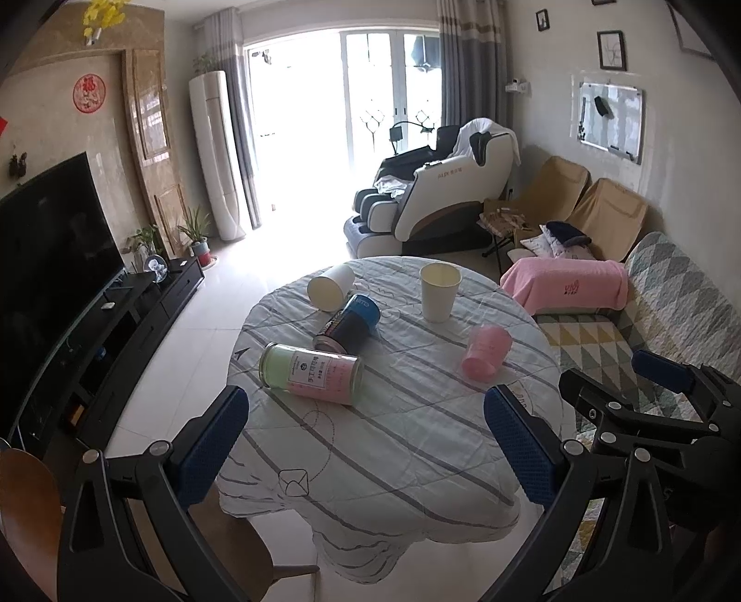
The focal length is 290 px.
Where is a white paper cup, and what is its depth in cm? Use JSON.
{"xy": [439, 292], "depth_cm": 45.2}
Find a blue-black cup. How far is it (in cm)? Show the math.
Location: (348, 324)
Edges: (333, 316), (364, 342)
Span in pixels = √((364 - 333)² + (342 - 316)²) = 40 px
Actual span ≈ 6.2 cm
Depth = focal length × actual span / span in pixels = 290 × 6.2 / 40 = 45.0 cm
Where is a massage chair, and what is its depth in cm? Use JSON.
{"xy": [440, 195], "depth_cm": 177.0}
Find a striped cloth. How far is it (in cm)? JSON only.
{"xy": [394, 440], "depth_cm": 32.7}
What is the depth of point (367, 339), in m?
0.474
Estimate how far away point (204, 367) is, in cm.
134.1
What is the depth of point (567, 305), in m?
0.921
